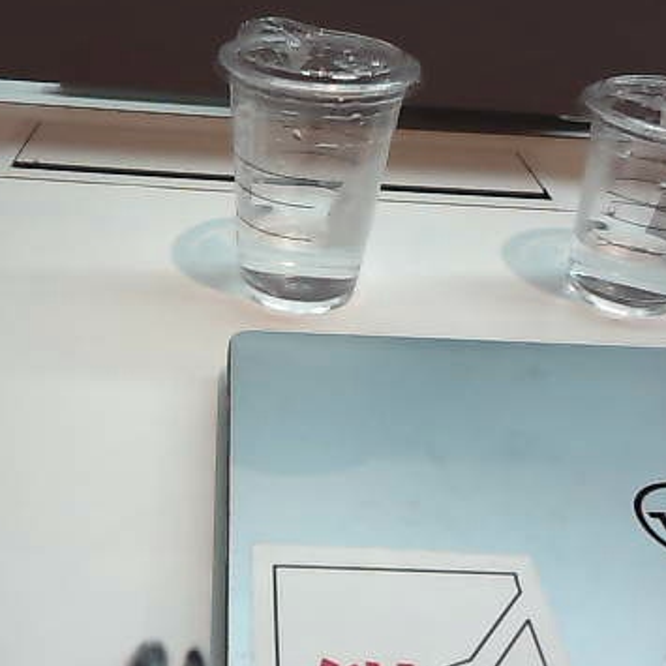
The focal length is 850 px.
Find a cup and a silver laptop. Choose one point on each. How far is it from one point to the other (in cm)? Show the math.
Cup: pixel (317, 92), depth ≈ 37.0 cm
Silver laptop: pixel (663, 481), depth ≈ 31.5 cm
Offset in the image plane ≈ 20.1 cm
Depth offset = 37.0 − 31.5 = 5.5 cm
Distance = √(offset in the image plane² + depth offset²) = √(20.1² + 5.5²) = 20.8 cm
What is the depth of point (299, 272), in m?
0.434
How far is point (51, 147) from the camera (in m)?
0.627
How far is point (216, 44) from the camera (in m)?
0.670
